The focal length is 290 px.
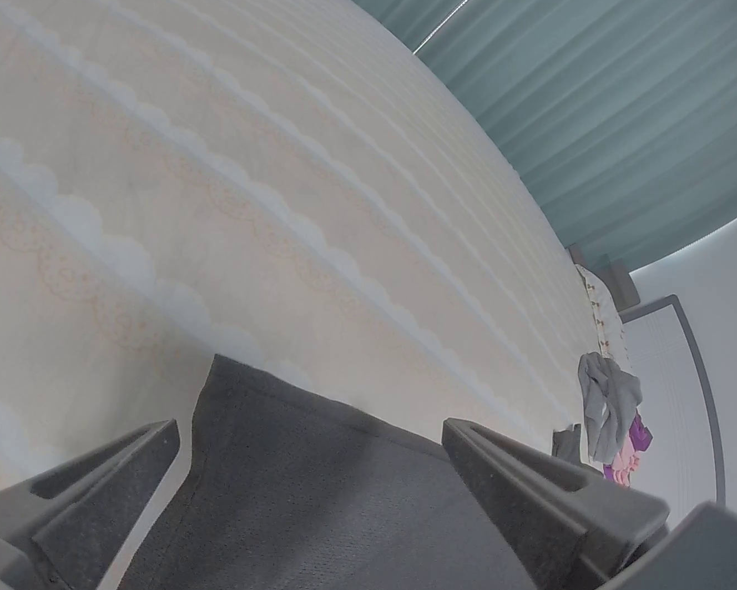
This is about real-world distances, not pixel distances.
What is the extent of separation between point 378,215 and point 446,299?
0.091 metres

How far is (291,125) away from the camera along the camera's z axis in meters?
0.194

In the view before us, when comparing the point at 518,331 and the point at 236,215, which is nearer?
the point at 236,215

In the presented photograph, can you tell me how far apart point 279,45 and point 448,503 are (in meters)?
0.431

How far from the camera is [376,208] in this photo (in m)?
0.224

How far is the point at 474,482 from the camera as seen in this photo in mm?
78

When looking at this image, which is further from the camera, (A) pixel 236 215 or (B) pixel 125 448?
(A) pixel 236 215

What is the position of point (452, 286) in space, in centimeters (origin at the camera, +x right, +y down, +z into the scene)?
(7.6, -0.7, 26.2)

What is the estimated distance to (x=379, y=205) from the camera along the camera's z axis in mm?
229

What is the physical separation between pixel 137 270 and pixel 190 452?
0.074 meters

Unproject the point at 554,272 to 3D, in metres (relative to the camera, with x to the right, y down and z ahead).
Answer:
(0.496, -0.055, 0.720)

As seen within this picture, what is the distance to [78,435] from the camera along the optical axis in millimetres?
59

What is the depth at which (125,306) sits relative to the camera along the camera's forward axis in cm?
8.5

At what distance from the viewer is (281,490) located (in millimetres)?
95

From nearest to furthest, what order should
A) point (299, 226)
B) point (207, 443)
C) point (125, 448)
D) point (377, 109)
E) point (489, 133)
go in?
1. point (125, 448)
2. point (207, 443)
3. point (299, 226)
4. point (377, 109)
5. point (489, 133)

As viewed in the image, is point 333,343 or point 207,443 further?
point 333,343

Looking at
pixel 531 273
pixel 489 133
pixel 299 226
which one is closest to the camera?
pixel 299 226

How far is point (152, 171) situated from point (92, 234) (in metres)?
0.045

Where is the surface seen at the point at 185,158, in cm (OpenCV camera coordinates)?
(-9.4, -7.3, 12.3)

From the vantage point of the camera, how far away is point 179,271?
10.5 cm

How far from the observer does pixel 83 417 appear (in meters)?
0.063

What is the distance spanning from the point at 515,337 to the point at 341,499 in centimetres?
29.3

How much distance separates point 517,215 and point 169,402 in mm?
726
